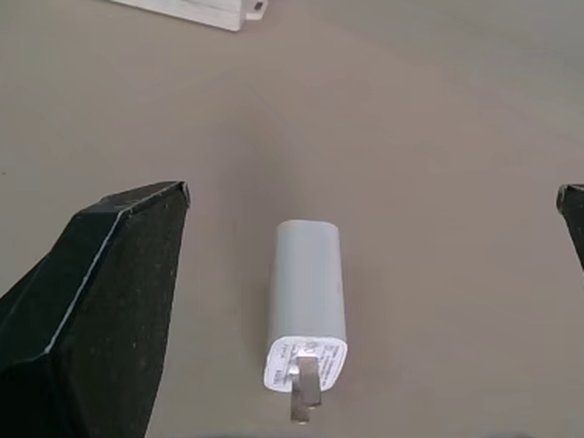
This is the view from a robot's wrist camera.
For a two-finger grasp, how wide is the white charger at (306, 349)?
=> 2.4 cm
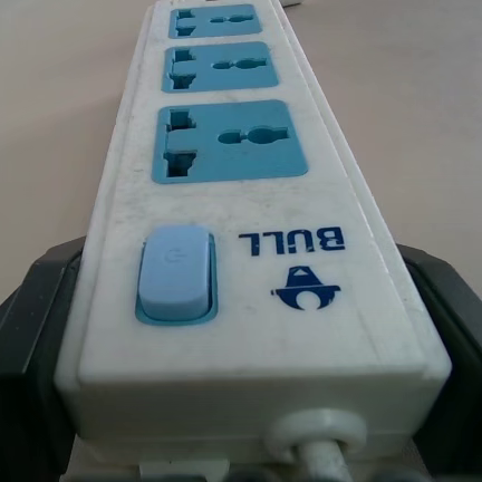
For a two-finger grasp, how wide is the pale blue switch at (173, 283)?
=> 1.0 cm
